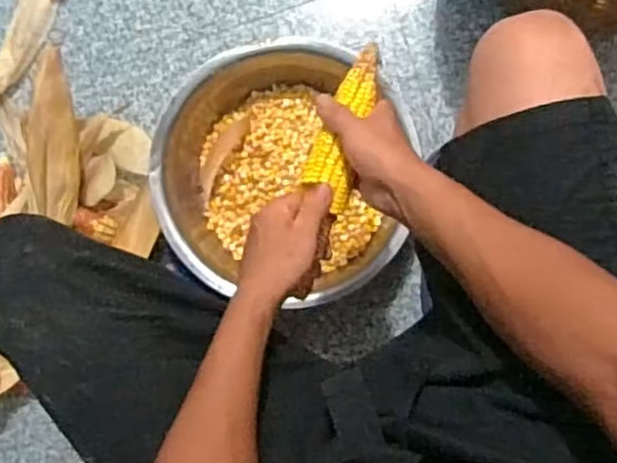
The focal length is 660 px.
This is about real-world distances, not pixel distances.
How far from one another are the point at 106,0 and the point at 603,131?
2.426 feet

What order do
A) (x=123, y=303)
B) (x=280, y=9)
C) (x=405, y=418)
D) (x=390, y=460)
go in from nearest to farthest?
(x=390, y=460) < (x=405, y=418) < (x=123, y=303) < (x=280, y=9)

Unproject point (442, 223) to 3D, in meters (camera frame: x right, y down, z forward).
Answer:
(0.101, -0.006, 0.495)

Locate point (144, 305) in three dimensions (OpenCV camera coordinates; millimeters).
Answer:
(-136, 61, 544)

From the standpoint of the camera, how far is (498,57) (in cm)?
51.6

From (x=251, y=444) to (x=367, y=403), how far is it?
9.2cm

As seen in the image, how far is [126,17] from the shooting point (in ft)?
3.116

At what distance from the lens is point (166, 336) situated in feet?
1.795

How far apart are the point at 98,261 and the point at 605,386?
15.18 inches

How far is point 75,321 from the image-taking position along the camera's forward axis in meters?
0.512

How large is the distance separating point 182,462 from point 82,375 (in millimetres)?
114

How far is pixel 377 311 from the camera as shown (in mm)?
906

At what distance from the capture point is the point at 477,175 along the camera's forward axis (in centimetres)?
52.3

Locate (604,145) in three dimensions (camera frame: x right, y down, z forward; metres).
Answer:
(0.220, -0.064, 0.487)

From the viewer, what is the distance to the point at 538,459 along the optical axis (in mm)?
451

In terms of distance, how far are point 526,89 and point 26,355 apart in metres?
0.438

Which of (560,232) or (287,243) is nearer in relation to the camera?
(560,232)

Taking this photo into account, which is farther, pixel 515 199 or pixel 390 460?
pixel 515 199

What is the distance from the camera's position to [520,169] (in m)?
0.494

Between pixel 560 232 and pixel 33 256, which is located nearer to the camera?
pixel 560 232

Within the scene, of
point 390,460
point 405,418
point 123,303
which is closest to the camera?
point 390,460

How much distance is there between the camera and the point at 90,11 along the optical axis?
951mm

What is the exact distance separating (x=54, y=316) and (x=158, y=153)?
0.370m
